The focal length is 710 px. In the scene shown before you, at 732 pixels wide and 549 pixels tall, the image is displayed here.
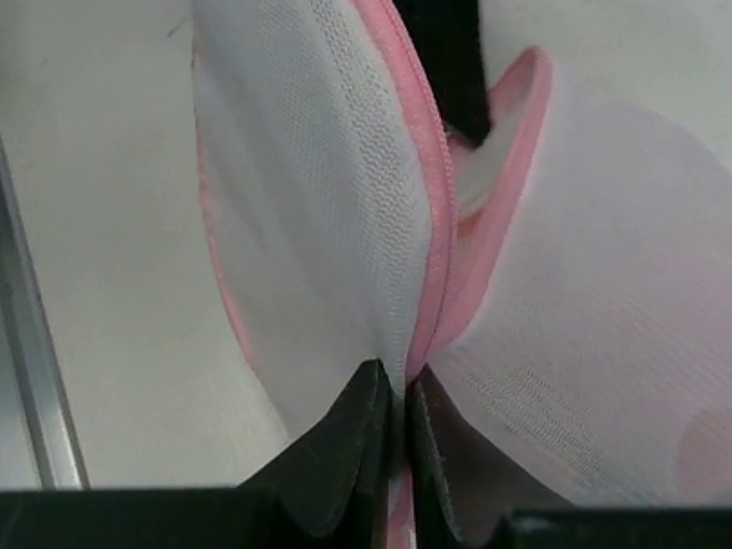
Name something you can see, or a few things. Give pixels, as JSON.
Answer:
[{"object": "laundry bag", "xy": [660, 316]}]

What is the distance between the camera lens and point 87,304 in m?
0.37

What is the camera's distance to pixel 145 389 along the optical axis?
343 millimetres

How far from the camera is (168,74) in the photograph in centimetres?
41.7

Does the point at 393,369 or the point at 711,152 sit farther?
the point at 711,152

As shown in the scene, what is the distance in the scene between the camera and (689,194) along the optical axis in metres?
0.33

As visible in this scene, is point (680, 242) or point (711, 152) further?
point (711, 152)

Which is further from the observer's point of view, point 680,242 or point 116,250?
point 116,250

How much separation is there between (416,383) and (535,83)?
0.27 m

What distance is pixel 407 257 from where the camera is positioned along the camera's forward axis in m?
0.12

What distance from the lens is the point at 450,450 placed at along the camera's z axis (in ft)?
0.31

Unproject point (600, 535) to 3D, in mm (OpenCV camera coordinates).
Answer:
(11, 12, 32)

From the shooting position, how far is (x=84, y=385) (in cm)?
35.1

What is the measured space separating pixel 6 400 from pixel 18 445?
0.03 metres

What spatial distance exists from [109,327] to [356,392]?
0.27 m

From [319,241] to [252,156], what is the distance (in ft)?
0.11

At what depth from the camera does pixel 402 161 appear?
12.0 cm

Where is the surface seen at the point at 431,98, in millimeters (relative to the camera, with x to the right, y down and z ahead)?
(11, -30, 120)
